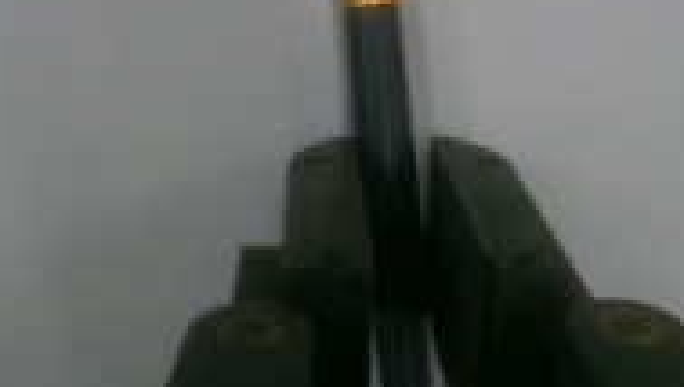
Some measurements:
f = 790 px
range the surface at (606, 338) to the surface at (360, 113) (mm) ... 45
the surface at (454, 23) range from camera (mm) ... 109
the surface at (468, 244) depth from viewpoint (mm) ... 79
the surface at (360, 113) z-depth (mm) ... 100
more distant of the surface at (606, 338) / the surface at (1, 9) ... surface at (1, 9)
depth reading for the surface at (432, 312) (mm) ... 92
the surface at (656, 236) camera depth (mm) ... 115
distance from the surface at (656, 236) to the surface at (454, 23) (mm) ... 42
